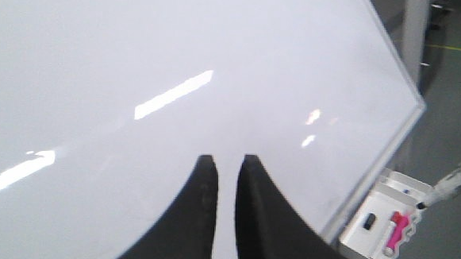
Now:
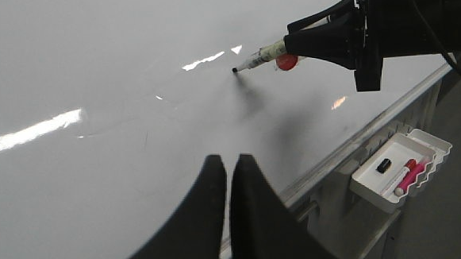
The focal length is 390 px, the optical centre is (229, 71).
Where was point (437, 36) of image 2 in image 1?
moved
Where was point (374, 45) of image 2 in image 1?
moved
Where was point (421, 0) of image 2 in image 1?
moved
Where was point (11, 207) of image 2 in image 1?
out of view
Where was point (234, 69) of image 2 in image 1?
hidden
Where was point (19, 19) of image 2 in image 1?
out of view
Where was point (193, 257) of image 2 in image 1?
on the gripper
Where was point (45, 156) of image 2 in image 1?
out of view
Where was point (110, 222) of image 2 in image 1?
out of view
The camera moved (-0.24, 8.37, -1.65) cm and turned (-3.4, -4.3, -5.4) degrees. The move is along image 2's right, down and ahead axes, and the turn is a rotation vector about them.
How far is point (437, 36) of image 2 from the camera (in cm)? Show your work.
In image 1: it moved, so can't triangulate
Depth ≈ 33.5 cm
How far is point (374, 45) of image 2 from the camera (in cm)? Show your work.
In image 1: it moved, so can't triangulate
Depth ≈ 34.5 cm
